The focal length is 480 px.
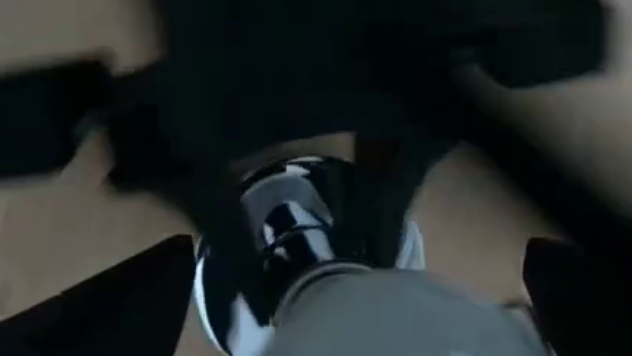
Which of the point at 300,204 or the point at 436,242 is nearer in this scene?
the point at 300,204

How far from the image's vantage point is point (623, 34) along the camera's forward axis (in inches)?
9.54

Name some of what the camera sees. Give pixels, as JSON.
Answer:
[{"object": "lightbulb", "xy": [405, 352]}]

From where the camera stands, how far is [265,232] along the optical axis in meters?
0.174

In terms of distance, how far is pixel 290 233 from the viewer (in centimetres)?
17.3

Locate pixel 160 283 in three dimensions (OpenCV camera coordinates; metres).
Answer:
(-0.029, 0.020, 0.089)

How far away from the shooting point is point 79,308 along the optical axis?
0.232 feet

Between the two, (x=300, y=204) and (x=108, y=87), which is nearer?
(x=108, y=87)

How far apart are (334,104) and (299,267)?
87mm

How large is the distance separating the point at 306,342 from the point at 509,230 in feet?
0.552

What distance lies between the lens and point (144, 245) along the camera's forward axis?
19.5cm

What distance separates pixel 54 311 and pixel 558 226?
22.9cm

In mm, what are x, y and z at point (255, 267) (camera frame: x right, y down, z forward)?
(-19, 28, 152)

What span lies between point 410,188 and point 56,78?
0.330 feet

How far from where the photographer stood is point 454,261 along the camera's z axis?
224mm

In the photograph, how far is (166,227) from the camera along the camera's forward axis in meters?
0.196

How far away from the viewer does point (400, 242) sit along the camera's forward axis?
158mm

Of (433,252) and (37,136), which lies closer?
(37,136)
